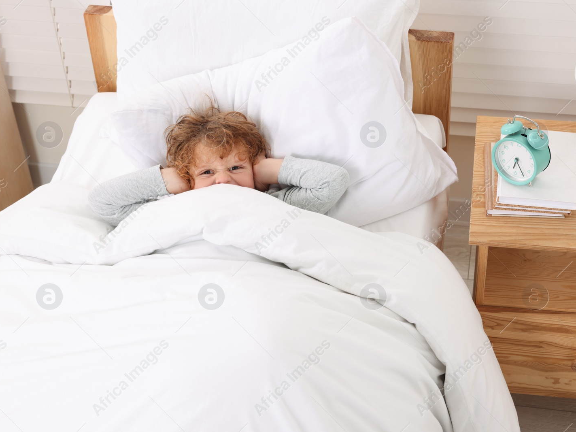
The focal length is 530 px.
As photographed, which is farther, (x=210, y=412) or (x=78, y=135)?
(x=78, y=135)

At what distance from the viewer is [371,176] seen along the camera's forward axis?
1170 mm

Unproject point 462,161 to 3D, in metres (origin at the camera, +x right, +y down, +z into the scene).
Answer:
(0.56, -0.17, 1.71)

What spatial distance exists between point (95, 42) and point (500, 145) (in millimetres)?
1135

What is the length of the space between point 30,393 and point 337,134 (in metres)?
0.75

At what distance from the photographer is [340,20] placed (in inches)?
45.2

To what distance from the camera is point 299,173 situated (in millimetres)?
1130

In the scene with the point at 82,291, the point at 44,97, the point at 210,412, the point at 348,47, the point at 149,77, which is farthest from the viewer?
the point at 44,97

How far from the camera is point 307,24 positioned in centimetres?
124

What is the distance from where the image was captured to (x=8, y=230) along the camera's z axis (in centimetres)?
106

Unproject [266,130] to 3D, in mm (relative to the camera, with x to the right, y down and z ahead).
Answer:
(-49, -192, 1209)

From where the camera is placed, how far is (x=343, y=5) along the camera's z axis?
4.05ft

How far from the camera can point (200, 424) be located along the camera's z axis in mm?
733

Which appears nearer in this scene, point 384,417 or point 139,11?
point 384,417

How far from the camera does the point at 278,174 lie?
1155 mm

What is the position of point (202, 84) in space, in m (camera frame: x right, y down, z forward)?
(-0.20, -0.31, 1.25)

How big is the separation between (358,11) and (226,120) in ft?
1.35

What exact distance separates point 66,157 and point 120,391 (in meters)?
0.85

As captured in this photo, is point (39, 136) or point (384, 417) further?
point (39, 136)

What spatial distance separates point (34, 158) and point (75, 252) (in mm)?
1194

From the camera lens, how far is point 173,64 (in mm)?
1315

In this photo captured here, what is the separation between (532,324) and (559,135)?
430mm

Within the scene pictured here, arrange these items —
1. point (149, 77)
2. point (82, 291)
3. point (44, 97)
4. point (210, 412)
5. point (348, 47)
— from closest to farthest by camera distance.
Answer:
point (210, 412)
point (82, 291)
point (348, 47)
point (149, 77)
point (44, 97)
